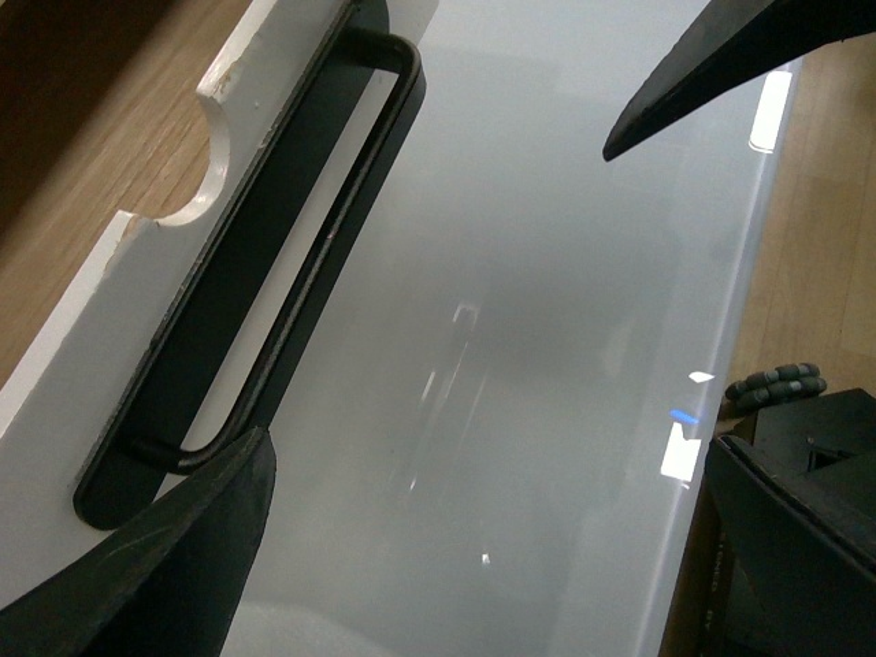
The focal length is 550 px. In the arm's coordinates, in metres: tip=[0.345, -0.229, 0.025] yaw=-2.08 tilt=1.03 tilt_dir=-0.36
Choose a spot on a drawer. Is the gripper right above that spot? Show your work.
Drawer: at (82, 349)
Spot straight below the gripper: (539, 562)
Error right in the picture ≈ -0.100 m
Error up in the picture ≈ 0.030 m
Picture right, in the arm's axes = (cos(yaw), sin(yaw)) = (cos(-2.08), sin(-2.08)) = (-0.487, -0.873)
Picture up, in the arm's axes = (-sin(yaw), cos(yaw)) = (0.873, -0.487)
Move = error right × picture right + error up × picture up = -0.100 × (-0.487, -0.873) + 0.030 × (0.873, -0.487) = (0.075, 0.073) m
New position = tip + move = (0.345, -0.229) + (0.075, 0.073) = (0.420, -0.156) m
Distance to move = √(0.075² + 0.073²) = 0.105 m
Lined up (within 0.02 m)? 0.105 ≥ 0.02, so no
